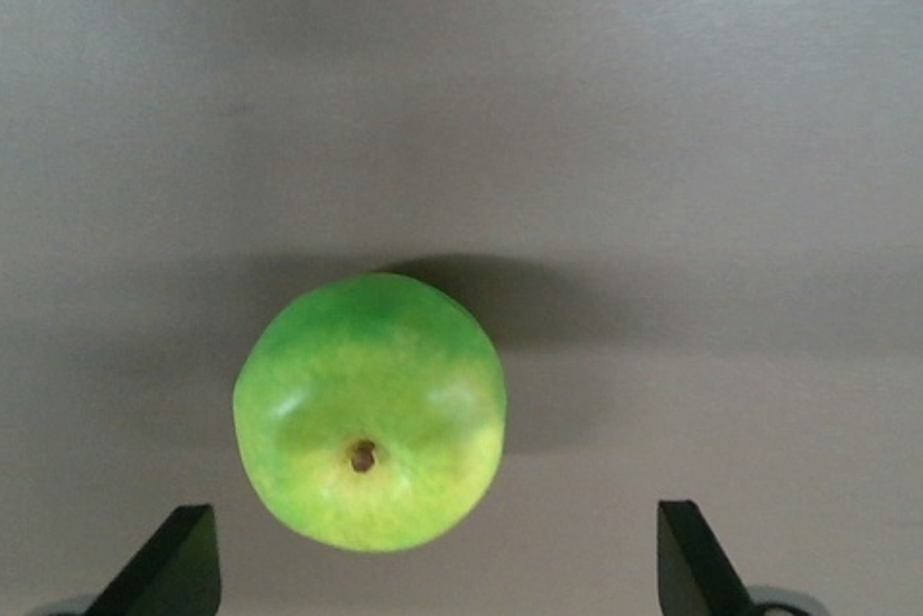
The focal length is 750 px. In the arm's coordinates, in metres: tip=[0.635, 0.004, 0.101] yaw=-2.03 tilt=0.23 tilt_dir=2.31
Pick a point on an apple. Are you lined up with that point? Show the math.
Apple: pixel (369, 394)
Going straight down, the gripper lands at: (459, 410)
Gap right in the picture ≈ -0.024 m
Gap up in the picture ≈ 0.007 m
Picture right, in the arm's axes = (cos(yaw), sin(yaw)) = (cos(-2.03), sin(-2.03)) = (-0.443, -0.896)
Picture up, in the arm's axes = (-sin(yaw), cos(yaw)) = (0.896, -0.443)
Move = gap right × picture right + gap up × picture up = -0.024 × (-0.443, -0.896) + 0.007 × (0.896, -0.443) = (0.017, 0.018) m
Target = tip + move = (0.635, 0.004) + (0.017, 0.018) = (0.652, 0.022) m
Length of the move = √(0.017² + 0.018²) = 0.025 m
Lined up (within 0.02 m)? 0.025 ≥ 0.02, so no
